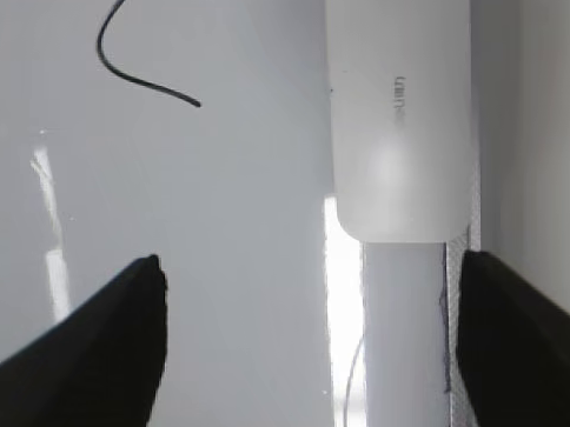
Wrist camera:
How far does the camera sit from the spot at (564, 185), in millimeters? 286 millimeters, roughly.
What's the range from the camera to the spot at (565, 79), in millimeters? Around 274 millimeters.
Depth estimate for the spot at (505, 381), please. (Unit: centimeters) It's about 9.5 centimeters away.
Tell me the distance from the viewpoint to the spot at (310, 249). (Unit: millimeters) The spot at (310, 249) sits about 308 millimeters away.
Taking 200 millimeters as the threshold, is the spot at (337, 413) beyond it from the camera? Yes
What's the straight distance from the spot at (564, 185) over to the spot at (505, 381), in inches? 8.7 inches
